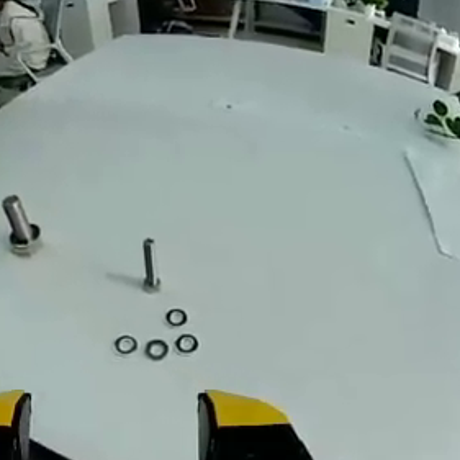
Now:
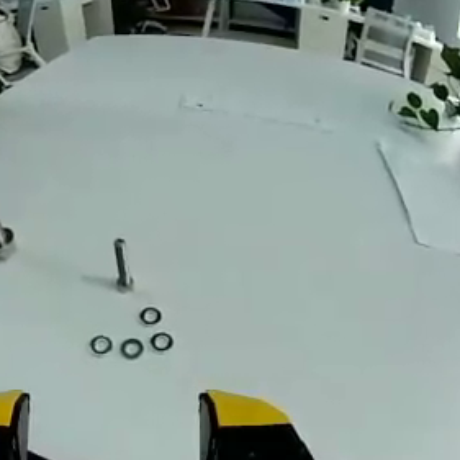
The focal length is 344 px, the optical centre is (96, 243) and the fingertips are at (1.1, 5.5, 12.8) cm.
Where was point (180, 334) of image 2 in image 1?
[205, 337]
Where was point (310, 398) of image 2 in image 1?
[324, 404]
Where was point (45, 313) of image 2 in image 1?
[69, 311]
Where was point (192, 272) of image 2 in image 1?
[219, 274]
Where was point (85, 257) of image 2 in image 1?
[113, 256]
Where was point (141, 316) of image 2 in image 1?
[167, 318]
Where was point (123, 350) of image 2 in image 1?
[148, 351]
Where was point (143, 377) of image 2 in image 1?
[165, 379]
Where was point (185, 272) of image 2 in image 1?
[212, 274]
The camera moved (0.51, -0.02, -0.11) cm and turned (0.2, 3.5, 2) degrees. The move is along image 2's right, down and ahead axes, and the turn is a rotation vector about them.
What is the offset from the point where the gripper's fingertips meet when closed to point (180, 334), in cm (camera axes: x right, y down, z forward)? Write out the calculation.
Match in image 1: (205, 337)
Lens distortion: small
Corrected for the turn = (205, 337) rotated by (-0.2, -3.5, -2) degrees = (186, 333)
Disparity in x = 186 - 180 = 6 px, too small to triangulate
Depth ~ 28.0 cm
Right of the camera ~ 7.2 cm
Down from the camera ~ 7.8 cm
Offset = (right, down, depth) - fingertips = (7.2, 7.8, 28.0) - (1.1, 5.5, 12.8) = (6.1, 2.3, 15.2) cm
Would closing now pinch that exact spot? no
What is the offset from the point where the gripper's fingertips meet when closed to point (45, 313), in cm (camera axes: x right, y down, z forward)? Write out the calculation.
Match in image 1: (69, 311)
Lens distortion: small
Corrected for the turn = (69, 311) rotated by (-0.2, -3.5, -2) degrees = (50, 314)
Disparity in x = 50 - 45 = 5 px, too small to triangulate
Depth ~ 31.8 cm
Right of the camera ~ -4.9 cm
Down from the camera ~ 6.6 cm
Offset = (right, down, depth) - fingertips = (-4.9, 6.6, 31.8) - (1.1, 5.5, 12.8) = (-6.0, 1.1, 19.0) cm
Would closing now pinch that exact spot? no
